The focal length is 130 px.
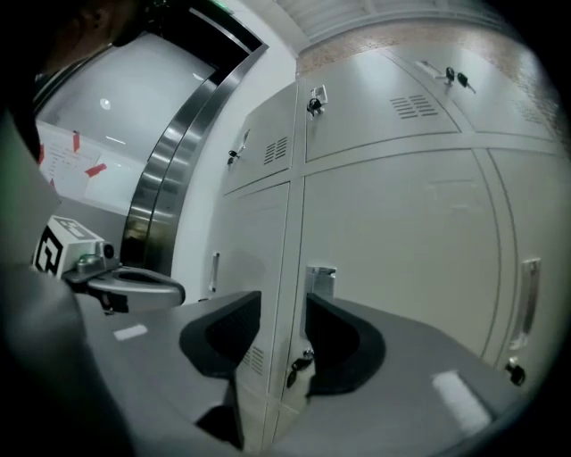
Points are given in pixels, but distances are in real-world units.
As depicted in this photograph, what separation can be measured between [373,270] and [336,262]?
45mm

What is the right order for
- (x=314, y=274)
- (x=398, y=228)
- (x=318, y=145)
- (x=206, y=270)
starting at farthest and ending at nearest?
(x=206, y=270)
(x=318, y=145)
(x=314, y=274)
(x=398, y=228)

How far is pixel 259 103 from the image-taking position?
0.638 metres

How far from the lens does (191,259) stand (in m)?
0.364

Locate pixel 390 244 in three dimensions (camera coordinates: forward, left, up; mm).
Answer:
(128, -116, -20)

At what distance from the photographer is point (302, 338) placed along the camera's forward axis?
0.518 ft

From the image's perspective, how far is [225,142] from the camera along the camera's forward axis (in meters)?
0.480

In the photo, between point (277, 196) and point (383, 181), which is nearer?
point (383, 181)

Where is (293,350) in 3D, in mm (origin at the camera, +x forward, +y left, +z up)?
(160, -10, -186)

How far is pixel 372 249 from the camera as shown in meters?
0.139

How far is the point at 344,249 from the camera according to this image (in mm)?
158

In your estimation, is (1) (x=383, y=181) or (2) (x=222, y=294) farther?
(2) (x=222, y=294)

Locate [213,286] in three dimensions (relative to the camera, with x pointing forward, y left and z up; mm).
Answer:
(319, 195, -160)

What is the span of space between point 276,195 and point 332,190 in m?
0.110

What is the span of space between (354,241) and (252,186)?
10.08 inches

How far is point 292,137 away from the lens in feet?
0.883

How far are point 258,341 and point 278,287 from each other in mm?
119

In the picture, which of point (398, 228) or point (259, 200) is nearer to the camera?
point (398, 228)

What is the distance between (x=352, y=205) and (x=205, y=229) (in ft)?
1.413

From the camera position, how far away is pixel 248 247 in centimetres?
26.6

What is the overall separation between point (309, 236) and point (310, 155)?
0.485 ft

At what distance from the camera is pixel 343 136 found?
0.192m

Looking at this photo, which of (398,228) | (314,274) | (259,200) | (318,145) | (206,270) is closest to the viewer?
(398,228)
